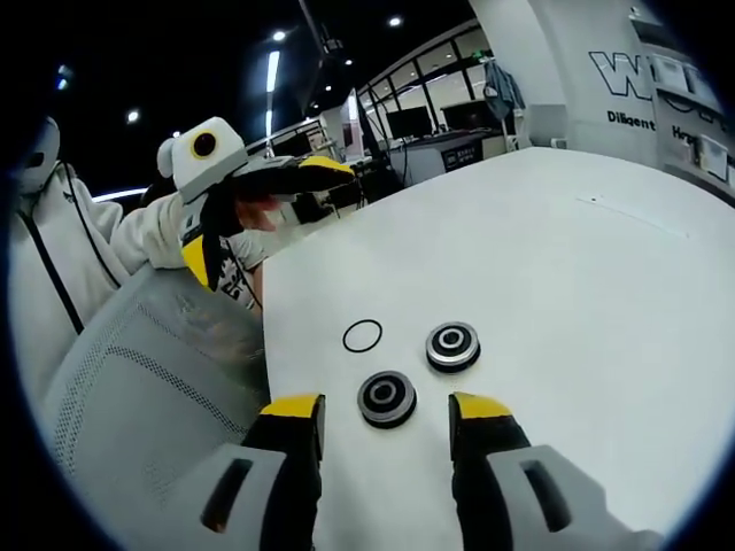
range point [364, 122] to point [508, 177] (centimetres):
48.3
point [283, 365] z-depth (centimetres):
24.1
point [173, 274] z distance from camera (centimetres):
24.9
